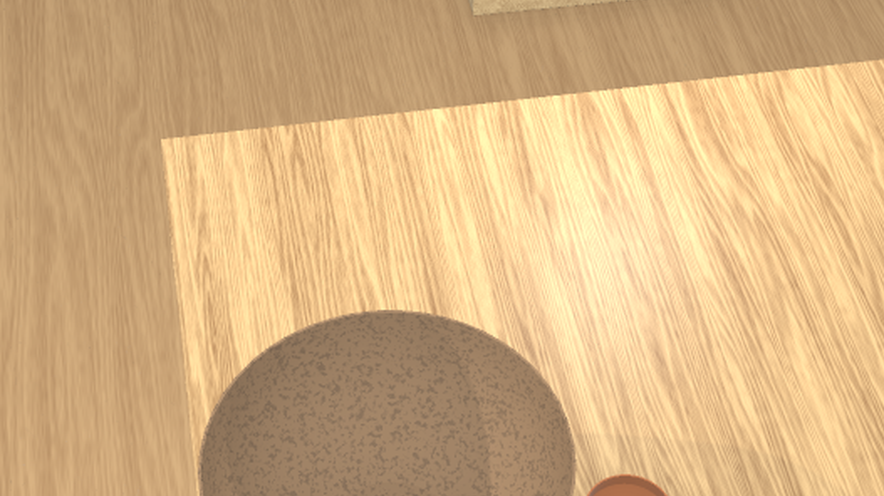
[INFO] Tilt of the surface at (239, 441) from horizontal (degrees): 69
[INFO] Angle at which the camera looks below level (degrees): 49
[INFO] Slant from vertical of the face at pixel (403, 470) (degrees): 56
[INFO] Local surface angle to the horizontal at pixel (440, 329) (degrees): 87
